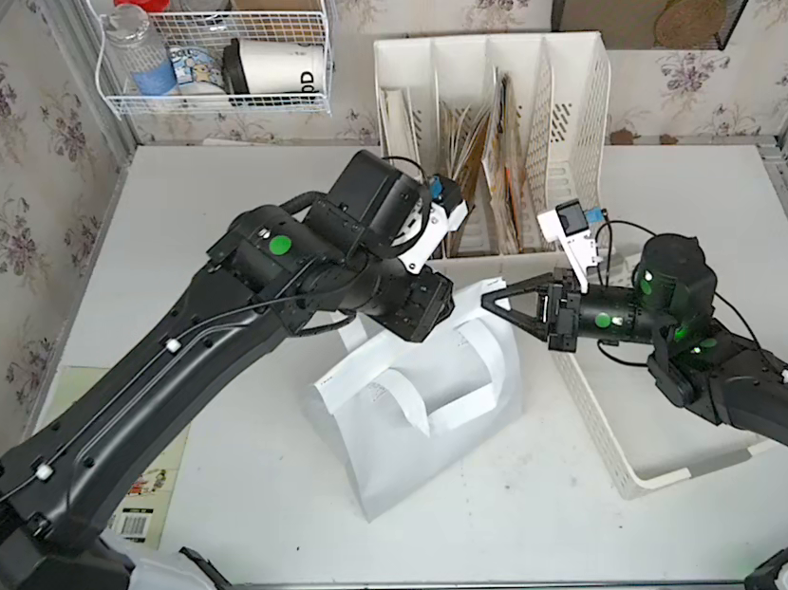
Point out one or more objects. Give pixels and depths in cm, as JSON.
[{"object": "white black cylinder cup", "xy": [248, 67], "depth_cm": 93.6}, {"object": "woven brown round coaster", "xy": [685, 23], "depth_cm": 99.0}, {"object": "clear plastic water bottle", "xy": [146, 64], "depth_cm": 92.4}]
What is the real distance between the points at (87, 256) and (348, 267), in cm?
79.4
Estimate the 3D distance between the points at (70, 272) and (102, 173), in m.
0.191
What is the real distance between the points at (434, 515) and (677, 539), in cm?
29.3
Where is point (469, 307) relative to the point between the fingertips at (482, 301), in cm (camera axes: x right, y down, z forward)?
-1.4, 0.6, -0.6
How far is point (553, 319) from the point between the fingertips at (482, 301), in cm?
7.9
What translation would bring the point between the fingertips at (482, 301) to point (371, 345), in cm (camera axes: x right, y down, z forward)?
-11.3, 3.7, -5.4
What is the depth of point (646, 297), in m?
0.664
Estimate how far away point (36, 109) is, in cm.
100.2
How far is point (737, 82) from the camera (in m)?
1.192
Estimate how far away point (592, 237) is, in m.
0.716
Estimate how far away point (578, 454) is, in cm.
88.3
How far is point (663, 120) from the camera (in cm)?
124.5
